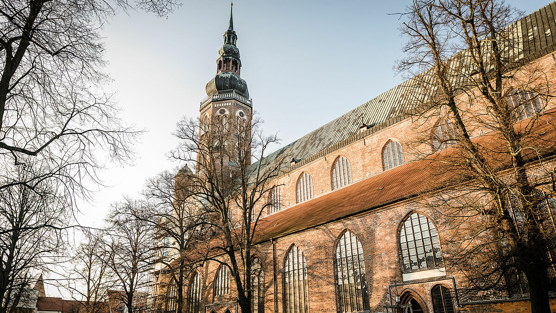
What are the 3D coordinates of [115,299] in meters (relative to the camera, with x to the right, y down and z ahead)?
(-10.12, 8.87, 23.84)

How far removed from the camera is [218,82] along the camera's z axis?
41.5 metres

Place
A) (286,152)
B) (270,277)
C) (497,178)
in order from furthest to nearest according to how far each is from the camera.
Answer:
1. (286,152)
2. (270,277)
3. (497,178)

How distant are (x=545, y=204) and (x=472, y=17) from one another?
5421 millimetres

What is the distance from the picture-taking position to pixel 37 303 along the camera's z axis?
46.0 m

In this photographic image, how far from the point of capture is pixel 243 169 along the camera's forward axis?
17281mm

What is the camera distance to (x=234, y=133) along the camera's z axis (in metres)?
18.7

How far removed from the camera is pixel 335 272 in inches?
684

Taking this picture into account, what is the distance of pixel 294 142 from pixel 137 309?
17054mm

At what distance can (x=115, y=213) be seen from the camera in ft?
66.5

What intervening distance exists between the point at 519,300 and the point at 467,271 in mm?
2183

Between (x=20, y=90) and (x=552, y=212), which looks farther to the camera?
(x=552, y=212)

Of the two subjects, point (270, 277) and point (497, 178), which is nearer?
point (497, 178)

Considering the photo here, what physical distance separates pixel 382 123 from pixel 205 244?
12.4m

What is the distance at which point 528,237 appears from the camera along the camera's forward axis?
8773 mm

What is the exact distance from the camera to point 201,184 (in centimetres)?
1770

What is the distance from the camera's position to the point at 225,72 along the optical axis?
4291 cm

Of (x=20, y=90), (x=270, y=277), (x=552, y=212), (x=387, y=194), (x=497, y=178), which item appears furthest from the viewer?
(x=270, y=277)

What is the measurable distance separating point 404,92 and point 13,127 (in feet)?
68.2

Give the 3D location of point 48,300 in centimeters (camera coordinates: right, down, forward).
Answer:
(-2953, 1857, 4947)

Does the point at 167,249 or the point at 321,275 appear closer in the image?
the point at 321,275

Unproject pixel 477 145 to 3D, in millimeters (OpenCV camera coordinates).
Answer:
(5271, -282, 10164)

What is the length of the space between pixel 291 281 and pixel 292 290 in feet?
1.61
